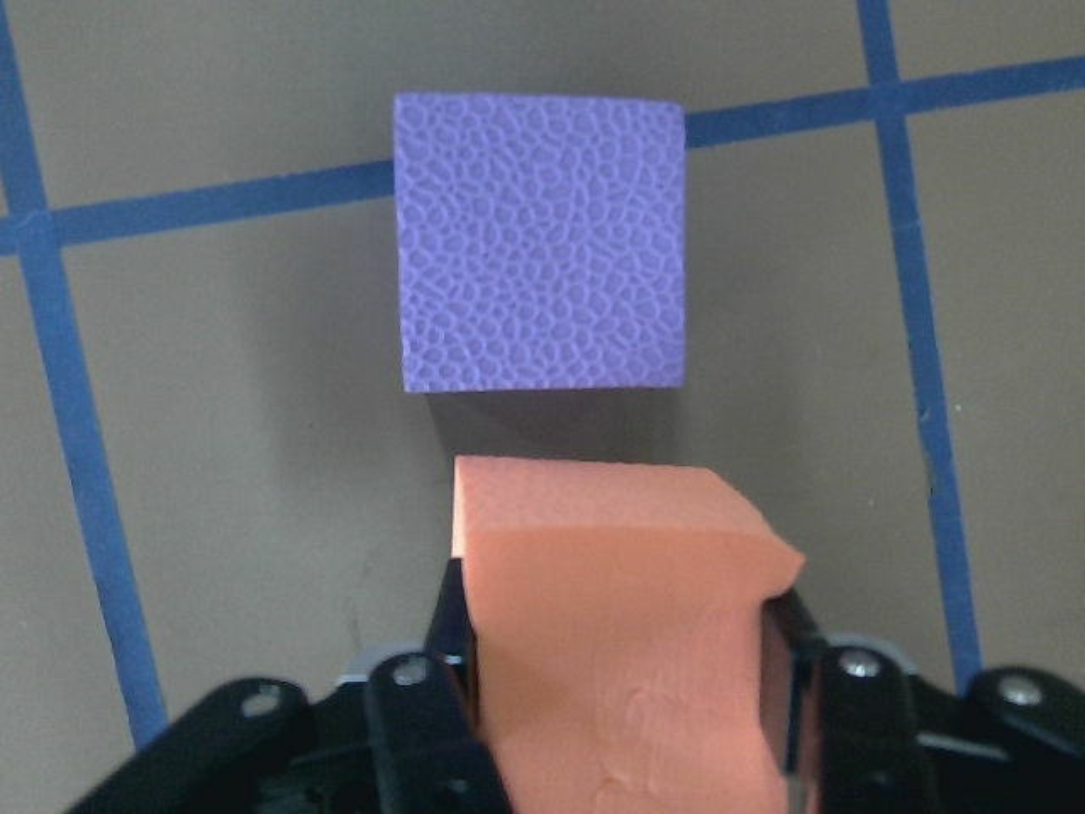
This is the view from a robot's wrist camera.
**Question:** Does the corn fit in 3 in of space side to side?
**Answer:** Not visible

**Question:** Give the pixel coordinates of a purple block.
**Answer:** (538, 241)

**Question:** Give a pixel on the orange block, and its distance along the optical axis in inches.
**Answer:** (619, 628), 5.0 in

